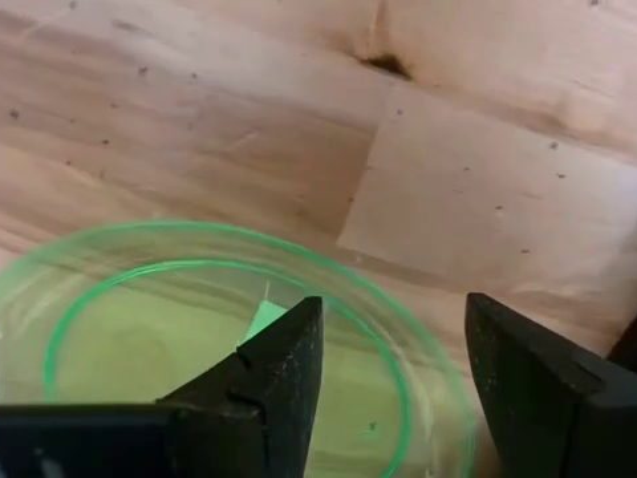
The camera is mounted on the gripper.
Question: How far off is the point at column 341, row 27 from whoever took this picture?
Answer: 9.6 cm

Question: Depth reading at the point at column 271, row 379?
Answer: 6.5 cm

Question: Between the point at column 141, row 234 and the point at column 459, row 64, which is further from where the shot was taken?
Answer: the point at column 141, row 234

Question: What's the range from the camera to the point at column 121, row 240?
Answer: 12.6 cm

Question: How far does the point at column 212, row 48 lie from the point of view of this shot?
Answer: 10.2 cm

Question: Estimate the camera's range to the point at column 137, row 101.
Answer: 10.9 cm

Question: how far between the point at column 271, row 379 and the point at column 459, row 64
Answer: 7.9 cm

